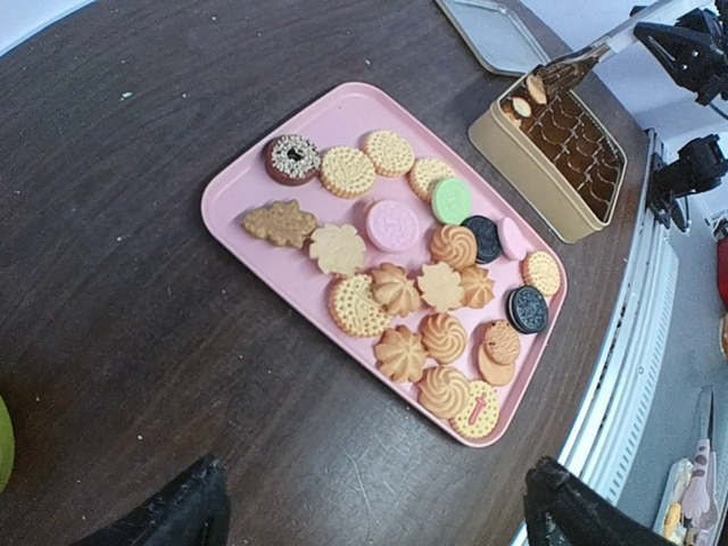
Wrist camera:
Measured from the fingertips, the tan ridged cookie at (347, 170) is 261 mm away.
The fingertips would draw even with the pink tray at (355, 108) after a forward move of 319 mm.
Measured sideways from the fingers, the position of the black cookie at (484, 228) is 98 mm to the right.
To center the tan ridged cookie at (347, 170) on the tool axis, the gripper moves 26 mm to the left and 47 mm up.
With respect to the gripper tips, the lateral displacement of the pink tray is 22 mm to the left.
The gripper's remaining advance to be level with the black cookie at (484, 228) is 273 mm.
